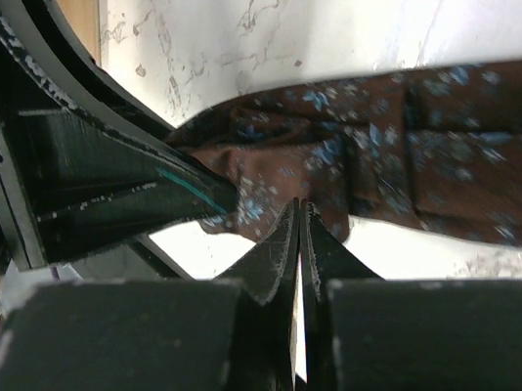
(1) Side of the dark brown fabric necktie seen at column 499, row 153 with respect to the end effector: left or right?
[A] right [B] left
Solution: A
